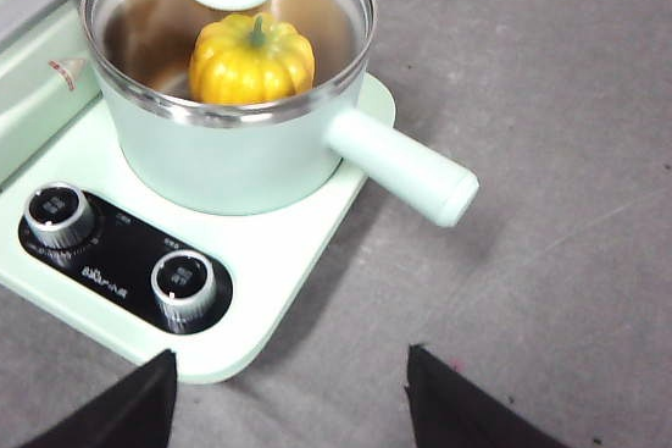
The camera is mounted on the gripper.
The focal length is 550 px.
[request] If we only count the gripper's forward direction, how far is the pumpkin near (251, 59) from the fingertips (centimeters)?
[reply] Roughly 24.6 cm.
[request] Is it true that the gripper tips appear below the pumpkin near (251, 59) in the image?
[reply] Yes.
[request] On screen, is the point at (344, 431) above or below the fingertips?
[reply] Below.
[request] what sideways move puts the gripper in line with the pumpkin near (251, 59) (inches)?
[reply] 1.0 in to the left.
